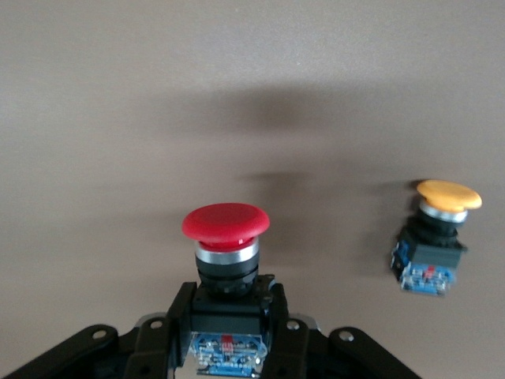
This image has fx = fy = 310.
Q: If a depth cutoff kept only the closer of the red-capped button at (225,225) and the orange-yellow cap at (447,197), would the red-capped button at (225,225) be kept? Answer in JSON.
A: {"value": "yes"}
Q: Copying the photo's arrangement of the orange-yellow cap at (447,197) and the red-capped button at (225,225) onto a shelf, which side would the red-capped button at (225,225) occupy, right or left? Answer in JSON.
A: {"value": "left"}
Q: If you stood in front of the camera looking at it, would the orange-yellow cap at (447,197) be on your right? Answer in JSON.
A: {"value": "no"}
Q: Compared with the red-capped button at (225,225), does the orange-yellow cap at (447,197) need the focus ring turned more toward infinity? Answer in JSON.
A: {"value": "yes"}
